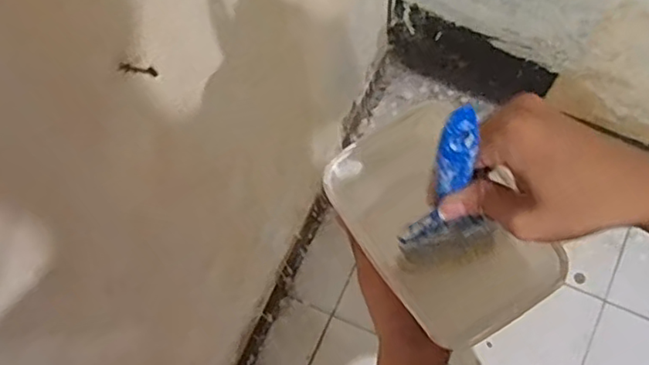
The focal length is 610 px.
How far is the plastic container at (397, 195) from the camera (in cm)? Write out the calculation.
Edge pixels: (369, 131), (517, 318)
True span parallel to the image plane ≈ 18.4 cm
Span in pixels = √((517 - 369)² + (318 - 131)²) = 238 px
Depth = focal length · true span / span in pixels = 610 · 18.4 / 238 = 47.2 cm
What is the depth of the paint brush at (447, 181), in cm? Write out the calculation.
Edge pixels: (454, 109), (473, 255)
True span parallel to the image plane ≈ 9.4 cm
Span in pixels = √((473 - 454)² + (255 - 109)²) = 147 px
Depth = focal length · true span / span in pixels = 610 · 9.4 / 147 = 39.0 cm
